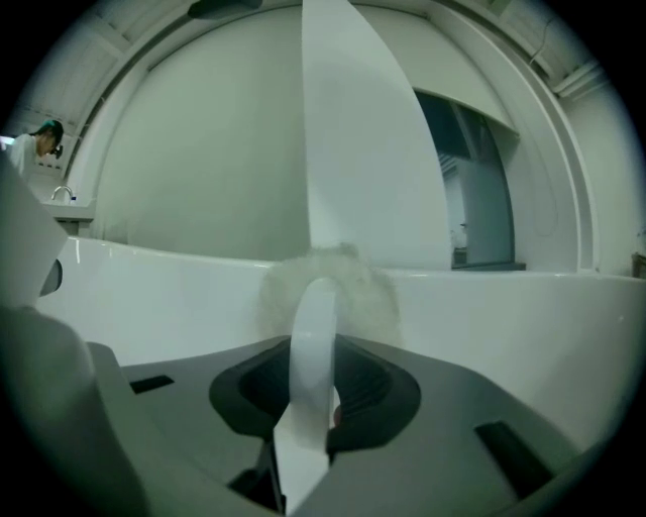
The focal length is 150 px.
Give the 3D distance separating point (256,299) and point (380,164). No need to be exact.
approximately 23 cm
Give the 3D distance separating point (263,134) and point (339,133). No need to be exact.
approximately 30 cm
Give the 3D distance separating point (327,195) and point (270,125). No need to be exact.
approximately 37 cm
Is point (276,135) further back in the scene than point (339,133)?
yes
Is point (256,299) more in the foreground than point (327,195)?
yes
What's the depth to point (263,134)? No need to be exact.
approximately 35 cm
